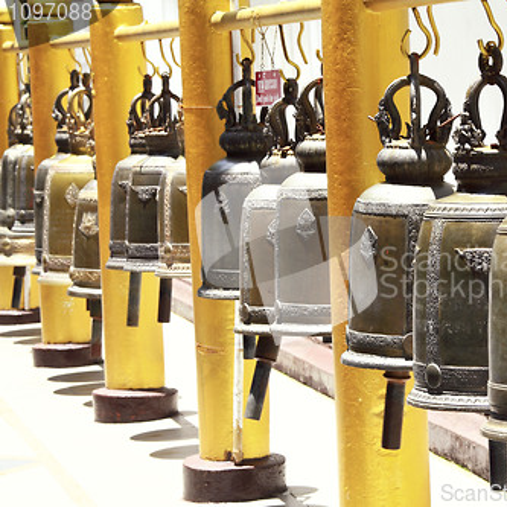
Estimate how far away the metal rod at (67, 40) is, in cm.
1189.7
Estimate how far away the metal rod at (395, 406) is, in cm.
561.3
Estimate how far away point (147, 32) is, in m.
9.637
